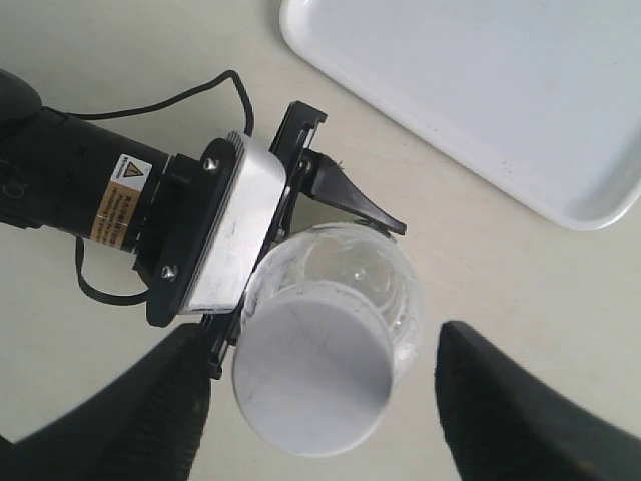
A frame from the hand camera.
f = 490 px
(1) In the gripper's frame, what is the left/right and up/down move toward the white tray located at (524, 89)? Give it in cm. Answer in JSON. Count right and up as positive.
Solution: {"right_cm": 13.6, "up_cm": 4.1}
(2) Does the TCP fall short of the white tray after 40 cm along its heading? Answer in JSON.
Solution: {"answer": false}
